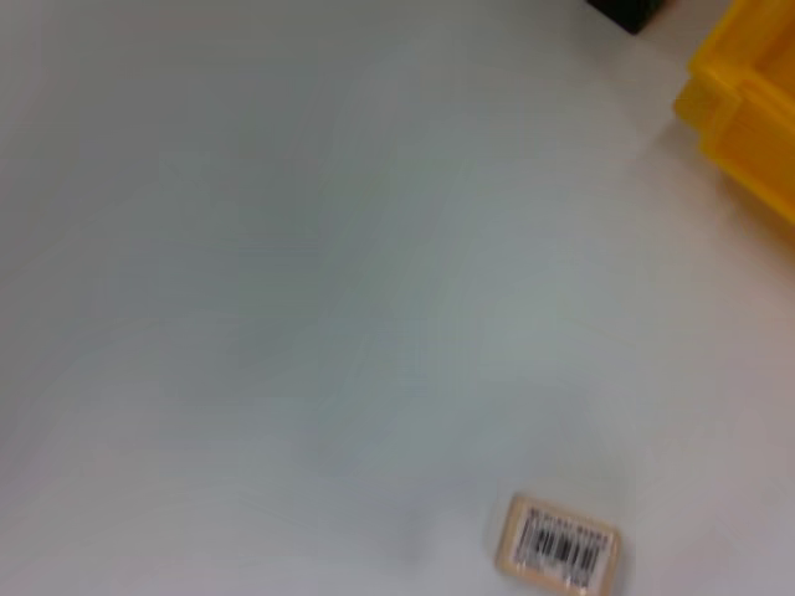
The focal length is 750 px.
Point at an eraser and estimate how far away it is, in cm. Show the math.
Position in the image: (555, 541)
Opposite edges: (502, 531), (616, 568)
Span in the image = √((616 - 502)² + (568 - 531)²) = 120 px
Physical span ≈ 3.4 cm
Depth = focal length × physical span / span in the image = 750 × 3.4 / 120 = 21.2 cm
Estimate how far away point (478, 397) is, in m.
0.24
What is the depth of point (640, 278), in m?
0.25
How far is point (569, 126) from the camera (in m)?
0.26
